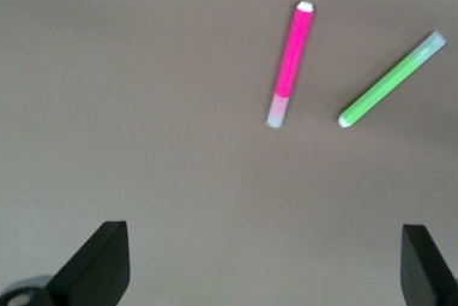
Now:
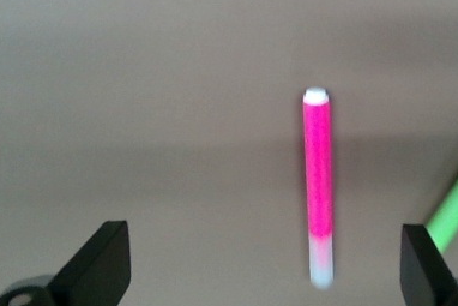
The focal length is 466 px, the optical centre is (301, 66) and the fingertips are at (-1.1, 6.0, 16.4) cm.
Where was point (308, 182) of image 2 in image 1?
[284, 60]
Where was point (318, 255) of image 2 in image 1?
[277, 107]
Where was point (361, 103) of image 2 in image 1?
[331, 19]
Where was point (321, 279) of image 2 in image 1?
[274, 123]
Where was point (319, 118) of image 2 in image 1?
[304, 21]
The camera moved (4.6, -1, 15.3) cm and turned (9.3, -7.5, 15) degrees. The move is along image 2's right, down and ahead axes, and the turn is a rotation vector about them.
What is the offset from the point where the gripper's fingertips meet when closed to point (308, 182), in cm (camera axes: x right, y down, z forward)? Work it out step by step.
Same point in image 1: (284, 60)
Lens distortion: small
Without the rotation = (284, 60) rotated by (-9.3, 7.5, -15) degrees = (354, 132)
Parallax in y = 132 - 182 = -50 px
Pixels from centre = 132 - 66 = 66 px
Depth = (focal length × move down - pixels from centre × move ahead) / parallax = (466 × (-1) - 66 × 15.3) / (-50) = (-466 - 1009.8) / (-50) = -1475.8 / (-50) = 29.5 cm
Right of the camera = (x - centre x) × depth / focal length = (308 - 301) × 29.5 / 466 = 0.4 cm
Down from the camera = (y - centre y) × depth / focal length = (182 - 66) × 29.5 / 466 = 7.3 cm
From the fingertips = (right, down, depth) - fingertips = (0.4, 7.3, 29.5) - (-1.1, 6.0, 16.4) = (1.5, 1.3, 13.1) cm
Between the fingers? no
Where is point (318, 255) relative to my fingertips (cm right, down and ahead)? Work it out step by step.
Same point in image 1: (277, 107)
Lens distortion: small
Without the rotation = (277, 107) rotated by (-9.3, 7.5, -15) degrees = (360, 181)
Parallax in y = 181 - 255 = -74 px
Pixels from centre = 181 - 66 = 115 px
Depth = (focal length × move down - pixels from centre × move ahead) / parallax = (466 × (-1) - 115 × 15.3) / (-74) = (-466 - 1759.5) / (-74) = -2225.5 / (-74) = 30.1 cm
Right of the camera = (x - centre x) × depth / focal length = (318 - 301) × 30.1 / 466 = 1.1 cm
Down from the camera = (y - centre y) × depth / focal length = (255 - 66) × 30.1 / 466 = 12.2 cm
From the fingertips = (right, down, depth) - fingertips = (1.1, 12.2, 30.1) - (-1.1, 6.0, 16.4) = (2.2, 6.2, 13.7) cm
Between the fingers? no
